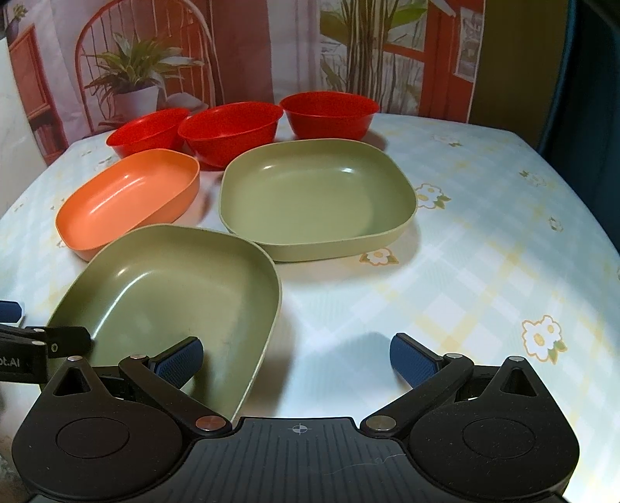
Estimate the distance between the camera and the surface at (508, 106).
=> 393 mm
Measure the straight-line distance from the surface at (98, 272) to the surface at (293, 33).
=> 506 mm
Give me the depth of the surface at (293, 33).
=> 396 mm
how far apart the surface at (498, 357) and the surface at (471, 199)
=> 169 mm
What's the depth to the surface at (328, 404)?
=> 139 mm
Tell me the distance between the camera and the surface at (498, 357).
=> 144 mm
